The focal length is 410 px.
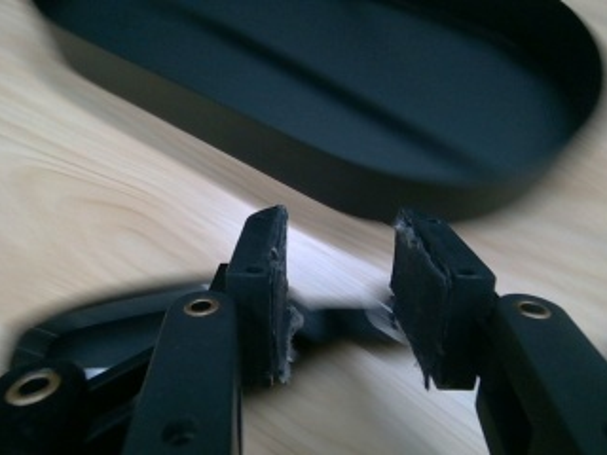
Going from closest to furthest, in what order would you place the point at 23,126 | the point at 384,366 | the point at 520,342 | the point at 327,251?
the point at 520,342
the point at 384,366
the point at 327,251
the point at 23,126

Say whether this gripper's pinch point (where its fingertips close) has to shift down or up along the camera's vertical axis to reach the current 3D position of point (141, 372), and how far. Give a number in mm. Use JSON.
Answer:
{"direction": "down", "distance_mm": 17}

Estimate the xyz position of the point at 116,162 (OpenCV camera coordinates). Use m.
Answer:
(-0.080, -0.028, 0.177)

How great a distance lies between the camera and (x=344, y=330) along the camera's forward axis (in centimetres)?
13.6

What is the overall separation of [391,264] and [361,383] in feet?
0.14

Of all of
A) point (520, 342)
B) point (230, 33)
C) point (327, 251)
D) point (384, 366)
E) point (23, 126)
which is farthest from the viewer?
point (230, 33)

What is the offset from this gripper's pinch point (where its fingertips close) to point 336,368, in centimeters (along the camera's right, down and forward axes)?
(0.1, 3.8, 1.7)

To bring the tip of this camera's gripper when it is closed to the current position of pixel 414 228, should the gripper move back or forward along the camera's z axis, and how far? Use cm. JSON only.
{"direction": "back", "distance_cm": 2.0}

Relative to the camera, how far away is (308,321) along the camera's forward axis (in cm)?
13.8

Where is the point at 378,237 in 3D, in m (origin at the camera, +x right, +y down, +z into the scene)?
(0.028, 0.004, 0.156)

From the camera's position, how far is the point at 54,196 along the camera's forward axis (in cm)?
16.7

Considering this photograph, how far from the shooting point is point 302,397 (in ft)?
0.41

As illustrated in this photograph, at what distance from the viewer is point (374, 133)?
184 mm

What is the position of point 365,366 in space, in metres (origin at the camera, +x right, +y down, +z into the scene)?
(0.020, 0.044, 0.130)

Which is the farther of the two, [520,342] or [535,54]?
[535,54]

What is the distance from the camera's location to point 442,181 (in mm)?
133

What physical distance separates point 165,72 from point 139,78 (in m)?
0.04

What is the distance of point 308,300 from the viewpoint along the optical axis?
142 mm

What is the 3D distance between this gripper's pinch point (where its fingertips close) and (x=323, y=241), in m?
0.04

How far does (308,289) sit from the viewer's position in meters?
0.14

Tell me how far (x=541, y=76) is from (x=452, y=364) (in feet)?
0.61

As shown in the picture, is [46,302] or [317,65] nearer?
[46,302]

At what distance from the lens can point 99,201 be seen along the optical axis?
16.5cm

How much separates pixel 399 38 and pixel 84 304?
199 millimetres

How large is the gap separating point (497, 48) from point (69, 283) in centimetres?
23.1

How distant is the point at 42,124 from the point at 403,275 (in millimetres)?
181

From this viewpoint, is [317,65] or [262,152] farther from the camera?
[317,65]
